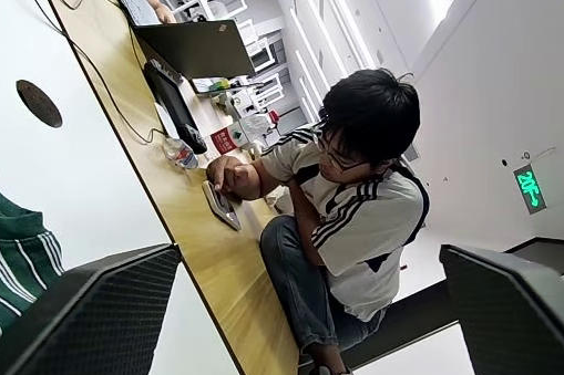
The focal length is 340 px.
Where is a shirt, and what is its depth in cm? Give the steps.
Location: (372, 217)
Edge pixels: (311, 236), (417, 180)
Size in the image = sqrt((417 - 311)^2 + (236 - 180)^2) = 120 px
Physical size: about 30.1 cm
Distance from the camera = focal length * physical size / size in the image = 340 * 30.1 / 120 = 85.3 cm
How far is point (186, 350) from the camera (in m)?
0.370
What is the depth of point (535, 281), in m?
0.066
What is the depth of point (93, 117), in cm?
41.5
